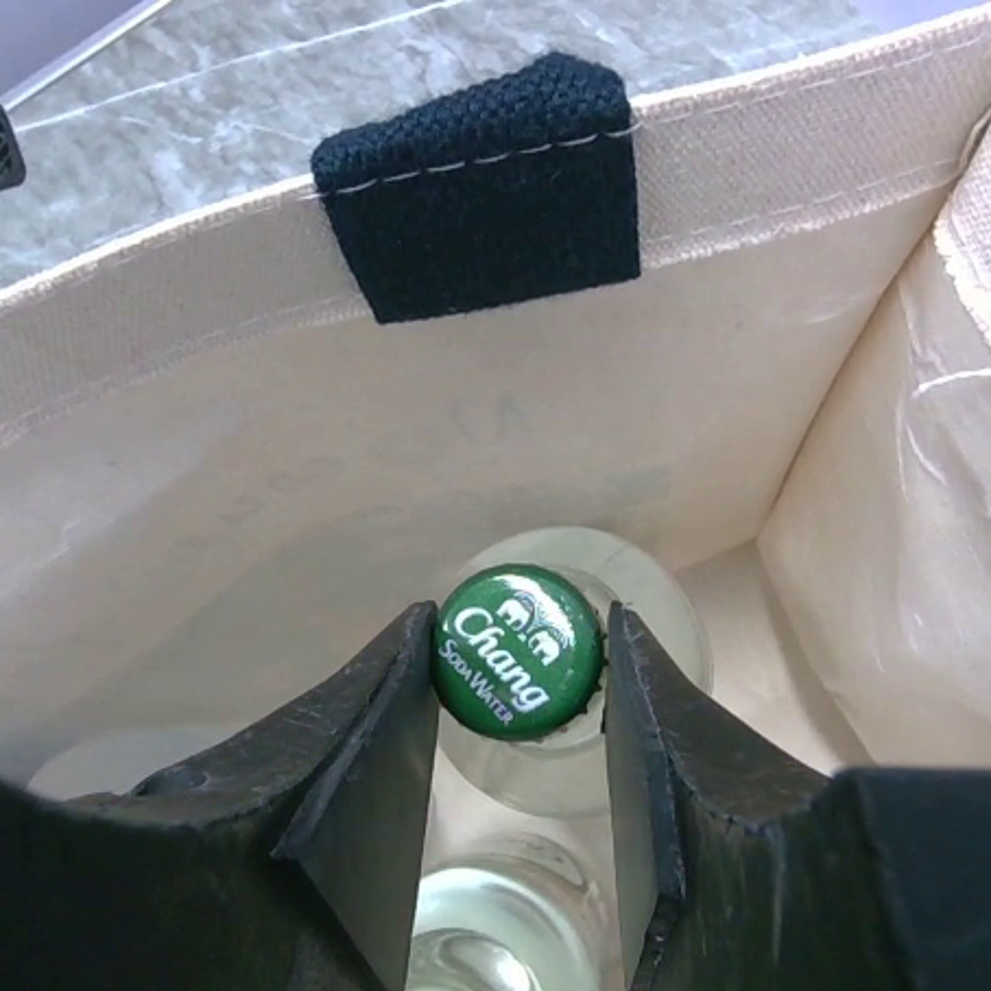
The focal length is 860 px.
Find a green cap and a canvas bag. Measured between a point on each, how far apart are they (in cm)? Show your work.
Green cap: pixel (527, 693), depth ~ 10.2 cm
Canvas bag: pixel (900, 398), depth ~ 14.5 cm
Gap in the image plane ~ 7.5 cm
Depth gap = 14.5 - 10.2 = 4.3 cm
Straight-line distance = sqrt(gap in the image plane**2 + depth gap**2) = sqrt(7.5**2 + 4.3**2) = 8.6 cm
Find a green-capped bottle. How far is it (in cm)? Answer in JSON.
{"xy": [522, 649], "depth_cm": 11.9}
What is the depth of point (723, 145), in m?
0.105
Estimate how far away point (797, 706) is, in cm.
32.4
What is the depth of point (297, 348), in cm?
12.8
